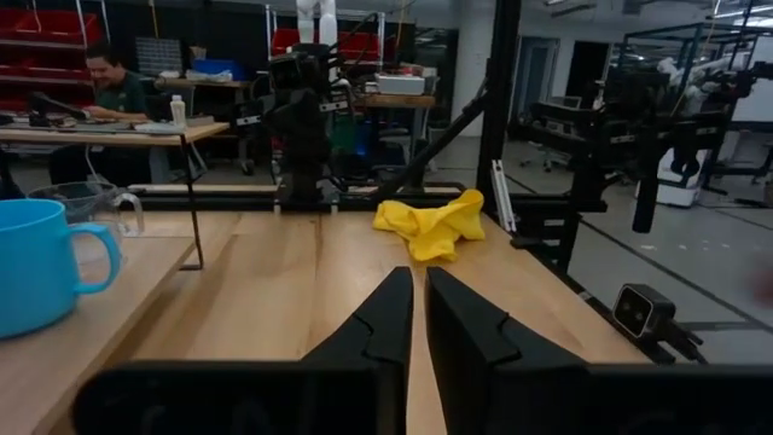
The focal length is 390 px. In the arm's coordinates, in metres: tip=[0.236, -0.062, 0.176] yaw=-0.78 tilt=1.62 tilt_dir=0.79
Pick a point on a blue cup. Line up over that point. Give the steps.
Blue cup: pixel (41, 284)
Where the gripper would land: below the image
Error right in the image ~ -0.280 m
Error up in the image ~ 0.180 m
Image right, in the arm's axes = (cos(yaw), sin(yaw)) = (cos(-0.78), sin(-0.78)) = (0.711, -0.703)
Image up, in the arm's axes = (-sin(yaw), cos(yaw)) = (0.703, 0.711)
Move = error right * image right + error up * image up = -0.280 * (0.711, -0.703) + 0.180 * (0.703, 0.711) = (-0.073, 0.325) m
Goal = tip + move = (0.236, -0.062) + (-0.073, 0.325) = (0.163, 0.263) m
Length of the move = sqrt((-0.073)**2 + 0.325**2) = 0.333 m
Lined up already (within 0.02 m)? 0.333 >= 0.02, so no
